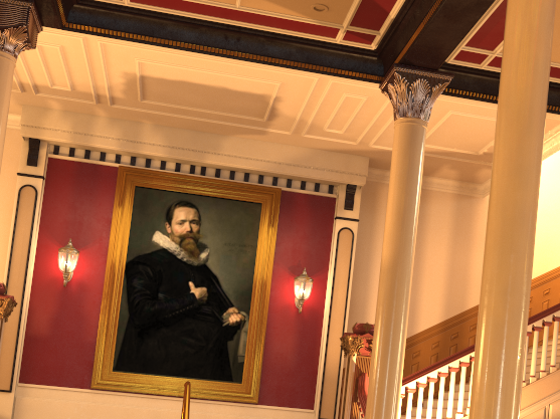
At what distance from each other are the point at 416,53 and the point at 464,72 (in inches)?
45.6

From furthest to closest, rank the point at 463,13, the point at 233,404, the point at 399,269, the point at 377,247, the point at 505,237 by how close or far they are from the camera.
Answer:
the point at 377,247 → the point at 233,404 → the point at 399,269 → the point at 463,13 → the point at 505,237

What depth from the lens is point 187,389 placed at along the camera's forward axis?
397 inches

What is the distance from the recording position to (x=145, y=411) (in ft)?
43.5

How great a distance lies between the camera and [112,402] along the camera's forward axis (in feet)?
43.4

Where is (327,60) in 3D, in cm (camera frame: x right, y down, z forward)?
(51, -161, 999)

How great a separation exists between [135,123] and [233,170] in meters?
1.66

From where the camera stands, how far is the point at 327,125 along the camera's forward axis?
42.2 ft

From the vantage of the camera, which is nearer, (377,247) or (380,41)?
(380,41)

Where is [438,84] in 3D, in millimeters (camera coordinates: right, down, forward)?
(1681, -1309, 9538)

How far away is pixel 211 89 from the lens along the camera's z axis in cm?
1212

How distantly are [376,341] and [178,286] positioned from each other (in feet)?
17.5

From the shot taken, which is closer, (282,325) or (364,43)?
(364,43)

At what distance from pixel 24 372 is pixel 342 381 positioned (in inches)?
193

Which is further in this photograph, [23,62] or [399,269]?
[23,62]

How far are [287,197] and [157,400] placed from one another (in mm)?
3794

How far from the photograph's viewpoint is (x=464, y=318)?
14475 millimetres

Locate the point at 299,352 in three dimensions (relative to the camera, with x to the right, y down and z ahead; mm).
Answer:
(330, 2259, 13765)

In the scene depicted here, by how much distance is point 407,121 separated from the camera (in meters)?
9.54

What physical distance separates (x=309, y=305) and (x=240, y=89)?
12.4 ft

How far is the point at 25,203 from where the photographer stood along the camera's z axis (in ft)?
44.6

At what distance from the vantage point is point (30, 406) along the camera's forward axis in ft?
42.8

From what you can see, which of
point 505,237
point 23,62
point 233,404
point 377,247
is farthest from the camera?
point 377,247
